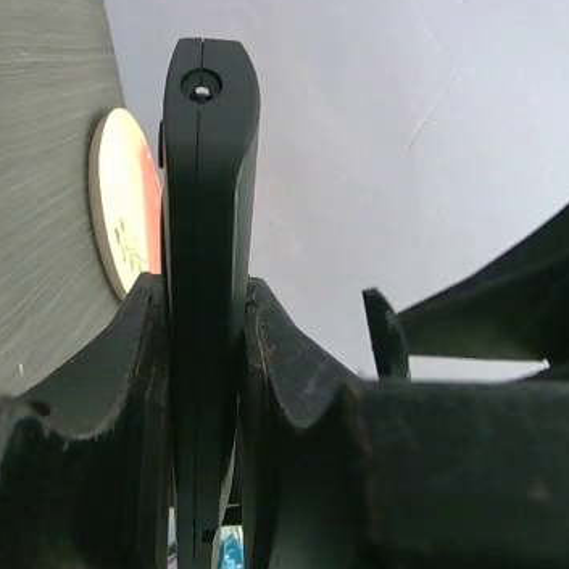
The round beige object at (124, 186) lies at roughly 62.6 cm from the camera.
